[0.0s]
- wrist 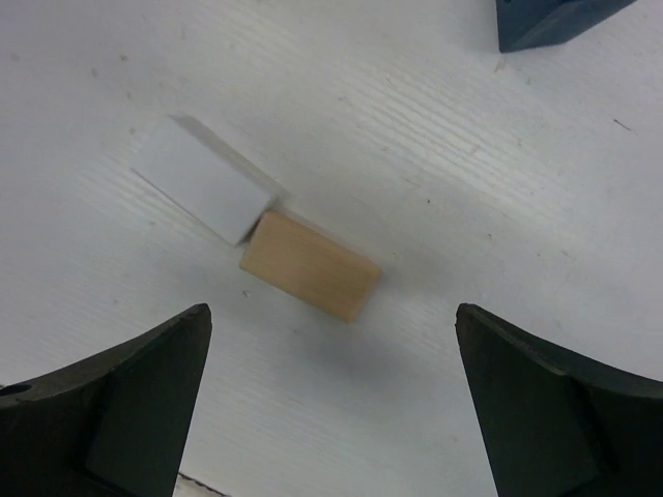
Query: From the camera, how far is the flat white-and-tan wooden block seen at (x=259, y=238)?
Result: 7.1 inches
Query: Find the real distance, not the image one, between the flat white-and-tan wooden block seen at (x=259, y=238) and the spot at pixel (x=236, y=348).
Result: 2.5 inches
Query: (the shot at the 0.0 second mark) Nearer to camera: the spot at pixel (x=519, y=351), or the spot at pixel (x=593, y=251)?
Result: the spot at pixel (x=519, y=351)
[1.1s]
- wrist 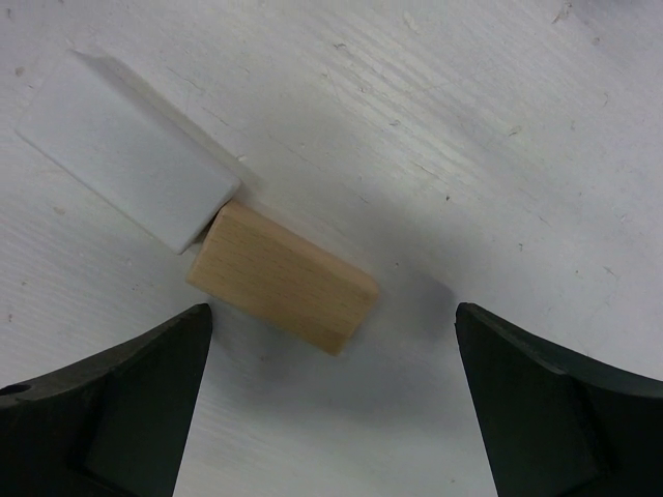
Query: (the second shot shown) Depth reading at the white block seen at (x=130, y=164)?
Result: 4.8 inches
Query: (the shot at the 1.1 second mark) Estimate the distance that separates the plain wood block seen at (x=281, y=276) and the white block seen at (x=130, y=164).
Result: 2.2 inches
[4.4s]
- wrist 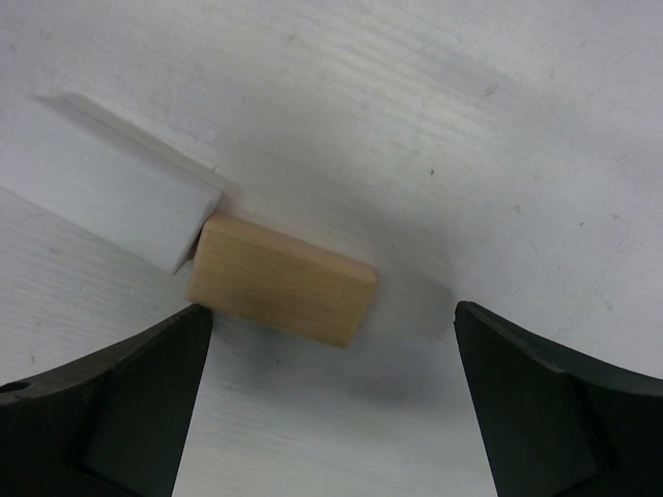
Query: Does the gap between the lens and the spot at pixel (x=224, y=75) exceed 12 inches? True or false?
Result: false
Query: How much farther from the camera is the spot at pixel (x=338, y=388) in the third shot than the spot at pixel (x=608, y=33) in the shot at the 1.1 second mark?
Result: 1.5 inches
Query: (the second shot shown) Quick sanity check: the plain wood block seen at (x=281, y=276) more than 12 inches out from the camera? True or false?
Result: false
